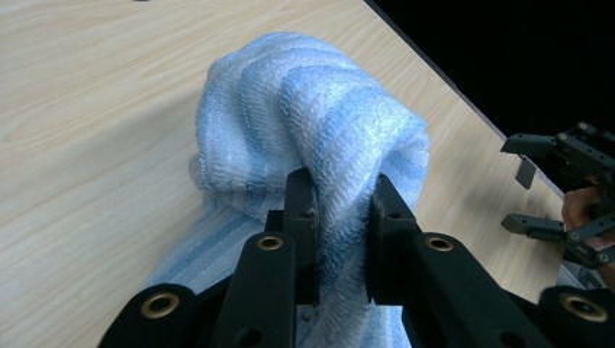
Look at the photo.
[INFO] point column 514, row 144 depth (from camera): 30.5 cm
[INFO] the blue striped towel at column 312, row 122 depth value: 9.2 cm
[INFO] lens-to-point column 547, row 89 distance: 48.9 cm
